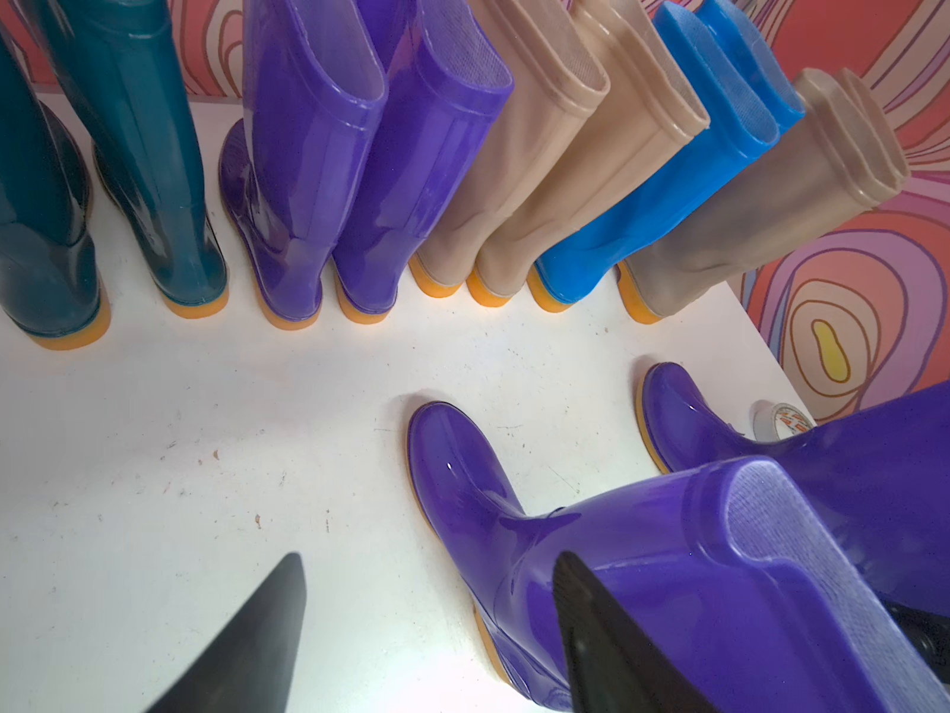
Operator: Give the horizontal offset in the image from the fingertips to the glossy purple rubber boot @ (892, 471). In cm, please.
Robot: right by 35.9
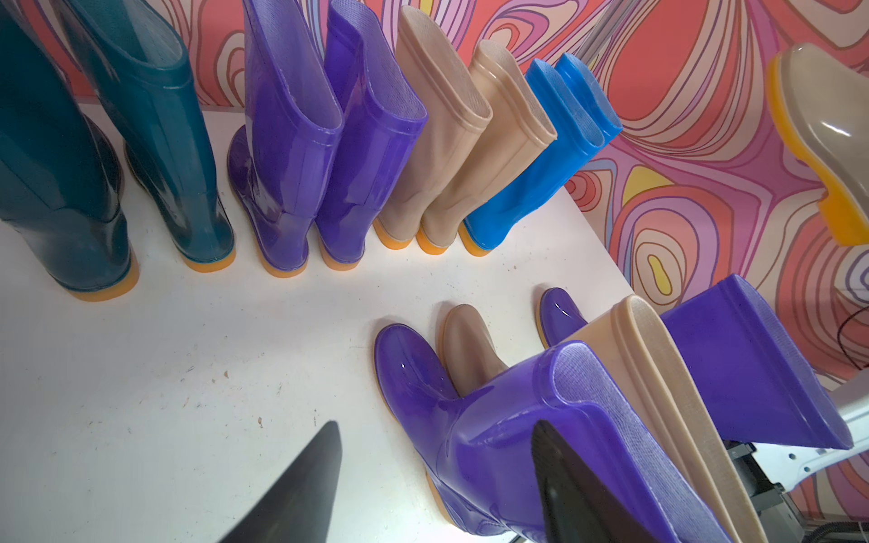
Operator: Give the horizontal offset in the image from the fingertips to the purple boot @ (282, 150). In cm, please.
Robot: left by 11.5
